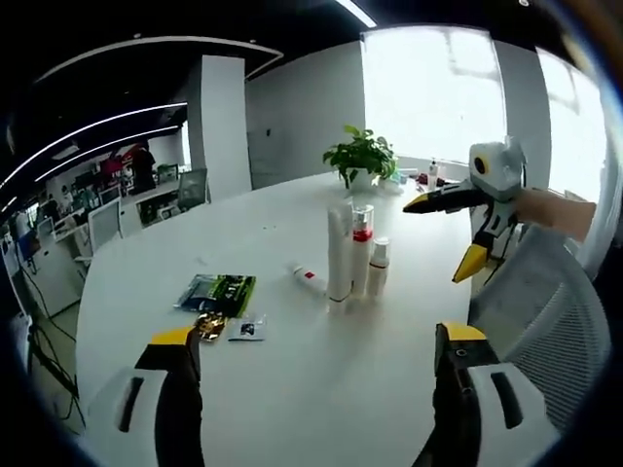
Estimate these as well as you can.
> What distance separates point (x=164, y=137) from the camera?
About 373.7 centimeters
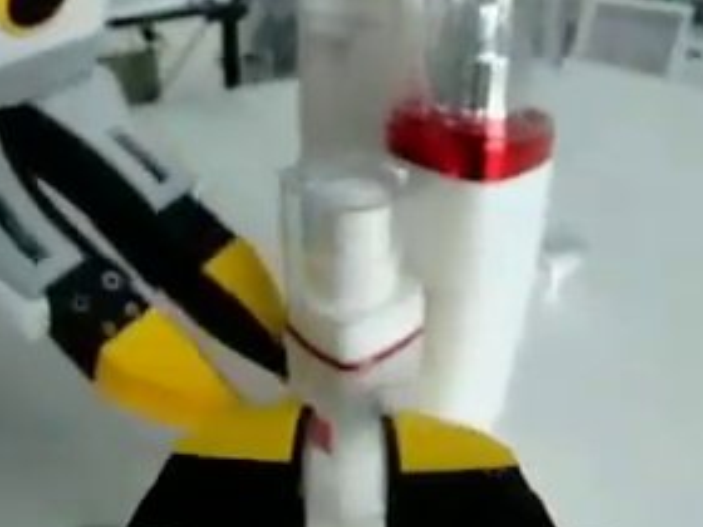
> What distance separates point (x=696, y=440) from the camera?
About 18.5 centimeters
